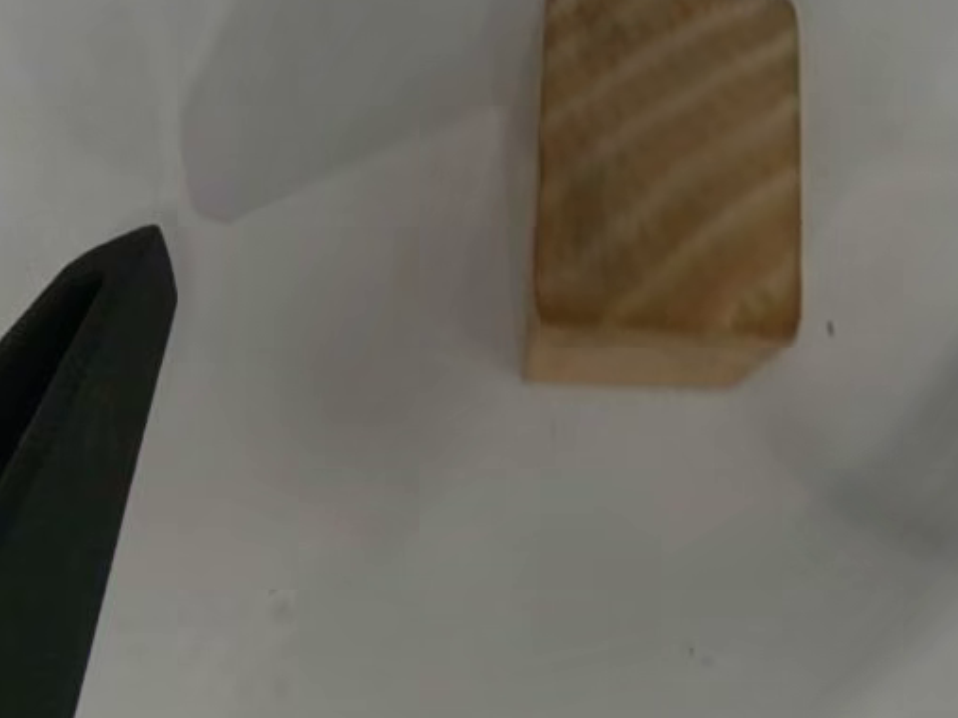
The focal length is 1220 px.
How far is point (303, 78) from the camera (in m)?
0.126
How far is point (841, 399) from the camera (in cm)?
14.8
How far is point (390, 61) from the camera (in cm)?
12.5
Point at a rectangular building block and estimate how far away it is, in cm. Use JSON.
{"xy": [669, 59], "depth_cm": 11.8}
